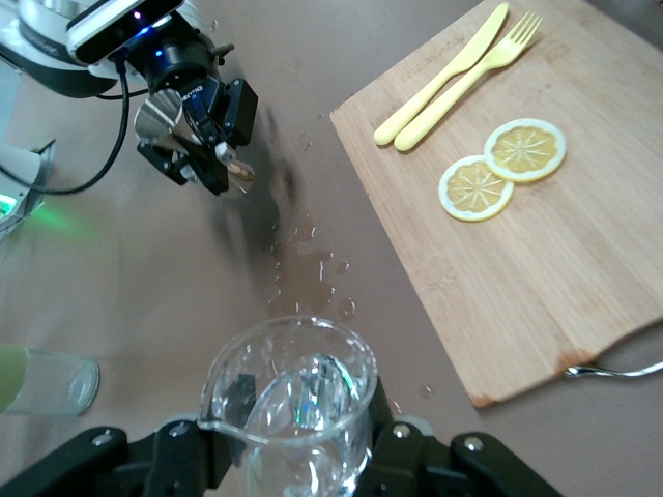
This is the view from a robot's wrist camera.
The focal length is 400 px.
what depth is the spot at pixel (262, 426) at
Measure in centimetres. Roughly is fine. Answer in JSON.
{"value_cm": 16}
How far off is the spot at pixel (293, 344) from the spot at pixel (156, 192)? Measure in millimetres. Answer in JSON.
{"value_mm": 494}
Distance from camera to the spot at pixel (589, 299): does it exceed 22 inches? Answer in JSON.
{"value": false}
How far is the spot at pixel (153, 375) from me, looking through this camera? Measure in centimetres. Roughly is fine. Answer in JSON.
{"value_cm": 45}
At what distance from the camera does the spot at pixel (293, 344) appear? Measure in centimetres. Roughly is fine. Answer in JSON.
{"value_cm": 18}
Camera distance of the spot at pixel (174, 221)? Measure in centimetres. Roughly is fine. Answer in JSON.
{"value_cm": 54}
